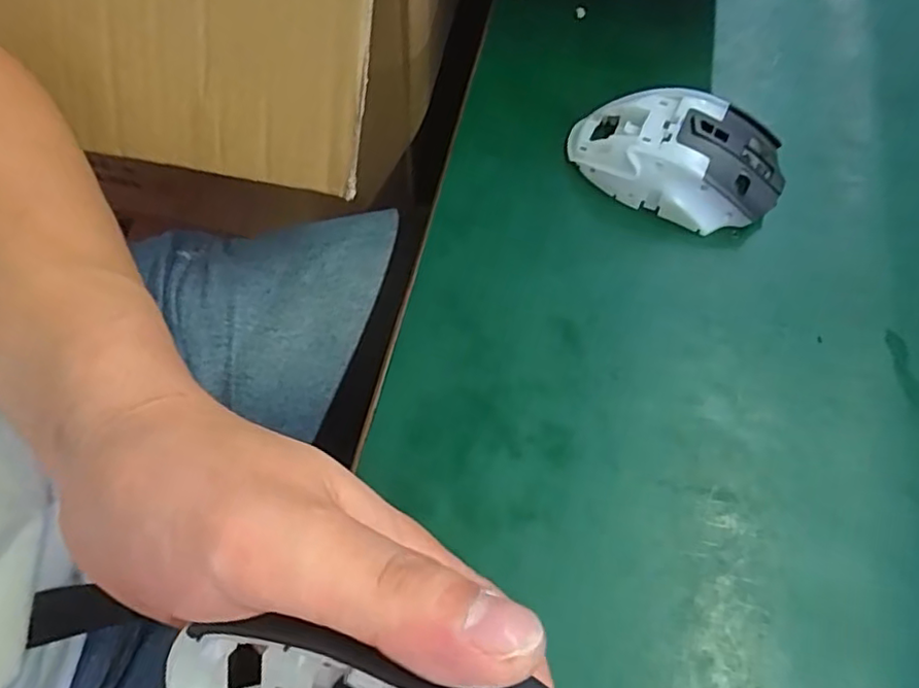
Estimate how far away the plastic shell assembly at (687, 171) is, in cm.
35.4
